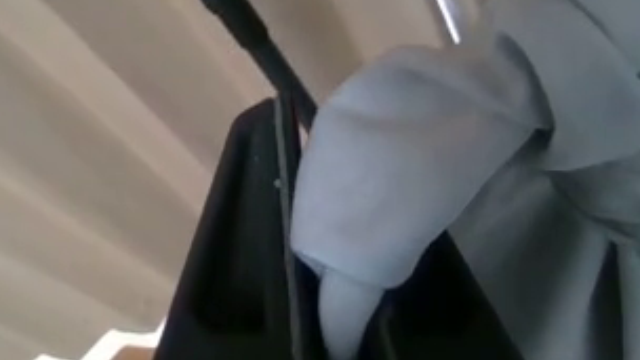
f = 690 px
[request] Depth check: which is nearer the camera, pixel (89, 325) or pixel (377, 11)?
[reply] Pixel (377, 11).
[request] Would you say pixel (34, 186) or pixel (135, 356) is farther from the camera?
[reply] Pixel (135, 356).
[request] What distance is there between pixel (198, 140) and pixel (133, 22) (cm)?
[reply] 22.2 cm.
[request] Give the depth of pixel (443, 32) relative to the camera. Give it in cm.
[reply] 89.8 cm.
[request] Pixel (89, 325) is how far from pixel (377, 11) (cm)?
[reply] 87.8 cm.
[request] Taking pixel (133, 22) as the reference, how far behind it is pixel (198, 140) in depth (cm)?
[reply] 16.7 cm.
